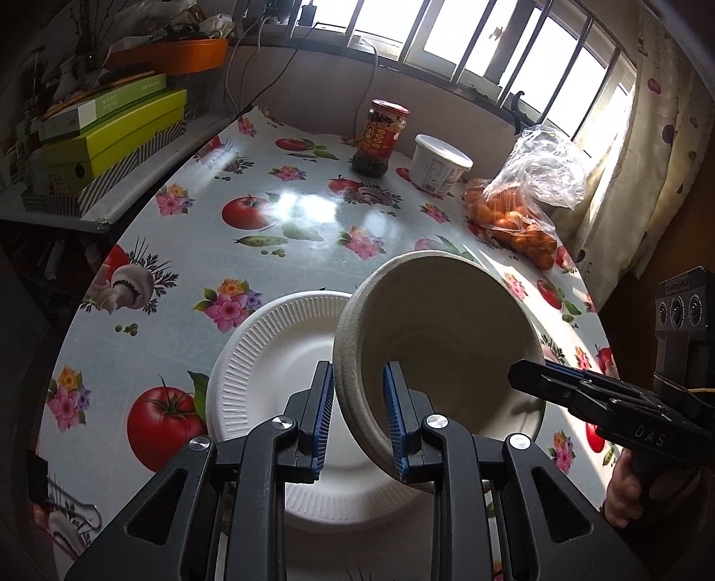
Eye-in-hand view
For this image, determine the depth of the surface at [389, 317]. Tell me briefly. Roughly 0.161 m.
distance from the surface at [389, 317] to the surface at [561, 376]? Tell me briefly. Around 0.111 m.
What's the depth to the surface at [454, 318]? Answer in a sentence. The depth is 0.175 m.
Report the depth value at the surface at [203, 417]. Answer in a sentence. The camera is 0.161 m from the surface at [203, 417].
